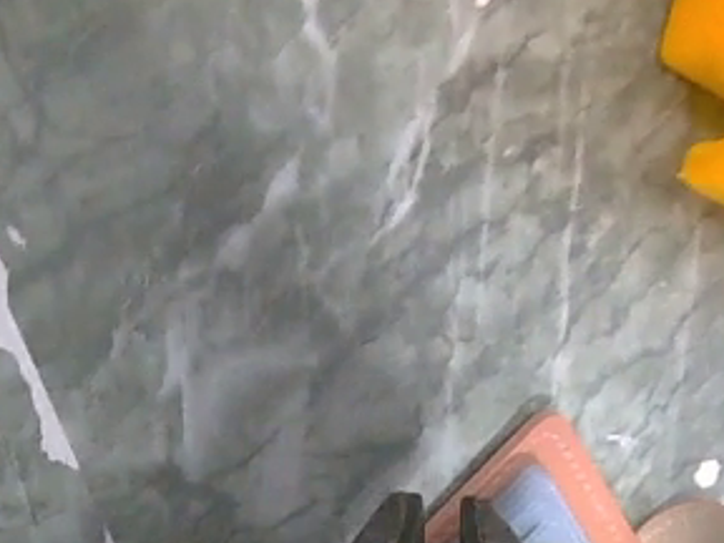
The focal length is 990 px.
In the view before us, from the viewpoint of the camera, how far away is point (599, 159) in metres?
0.176

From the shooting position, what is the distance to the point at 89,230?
0.131 meters

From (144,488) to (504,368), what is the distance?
2.55 inches

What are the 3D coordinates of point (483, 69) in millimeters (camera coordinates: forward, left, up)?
(160, -20, 32)

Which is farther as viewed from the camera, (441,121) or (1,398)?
(441,121)

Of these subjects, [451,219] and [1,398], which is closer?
[1,398]

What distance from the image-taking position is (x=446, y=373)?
0.163m

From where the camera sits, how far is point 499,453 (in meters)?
0.168

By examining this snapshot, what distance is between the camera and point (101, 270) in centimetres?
13.2

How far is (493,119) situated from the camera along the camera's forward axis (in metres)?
0.163

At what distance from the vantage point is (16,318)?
12.7 centimetres

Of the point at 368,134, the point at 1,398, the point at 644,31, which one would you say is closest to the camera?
the point at 1,398

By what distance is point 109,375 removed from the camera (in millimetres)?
134

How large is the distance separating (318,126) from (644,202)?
0.228 ft

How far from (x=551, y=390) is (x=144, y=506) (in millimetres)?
76

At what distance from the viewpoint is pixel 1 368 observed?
12.7 cm

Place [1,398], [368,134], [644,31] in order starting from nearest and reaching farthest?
[1,398], [368,134], [644,31]

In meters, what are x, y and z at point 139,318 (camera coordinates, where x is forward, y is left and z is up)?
(0.135, 0.030, -0.007)

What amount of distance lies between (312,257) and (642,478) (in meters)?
0.088

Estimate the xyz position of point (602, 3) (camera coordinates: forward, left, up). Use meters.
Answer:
(0.172, -0.041, 0.046)

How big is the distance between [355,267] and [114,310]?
0.122ft

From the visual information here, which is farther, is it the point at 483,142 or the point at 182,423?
the point at 483,142

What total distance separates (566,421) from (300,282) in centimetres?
5.9
